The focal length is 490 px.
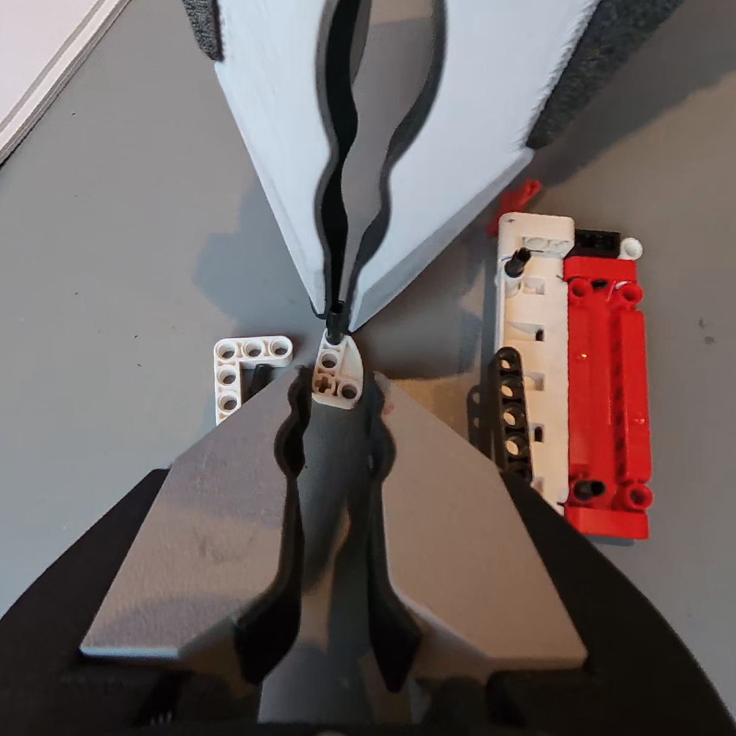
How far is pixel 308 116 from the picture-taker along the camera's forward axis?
0.100m

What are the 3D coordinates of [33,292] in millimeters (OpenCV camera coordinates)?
(-107, -23, 152)

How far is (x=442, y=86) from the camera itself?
91 mm

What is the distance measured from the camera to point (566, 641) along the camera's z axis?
64 millimetres

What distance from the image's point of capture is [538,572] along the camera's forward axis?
2.90 inches

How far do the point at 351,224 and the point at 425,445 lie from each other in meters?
0.098

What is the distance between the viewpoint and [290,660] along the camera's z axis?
12.6cm

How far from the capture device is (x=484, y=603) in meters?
0.068

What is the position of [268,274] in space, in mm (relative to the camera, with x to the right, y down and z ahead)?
(-34, -30, 165)

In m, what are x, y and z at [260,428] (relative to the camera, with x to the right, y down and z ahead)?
(-0.024, 0.014, 0.105)

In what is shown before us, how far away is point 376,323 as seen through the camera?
16.3cm

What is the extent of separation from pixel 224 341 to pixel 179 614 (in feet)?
0.311

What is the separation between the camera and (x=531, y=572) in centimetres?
7.4

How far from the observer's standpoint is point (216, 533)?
77 mm
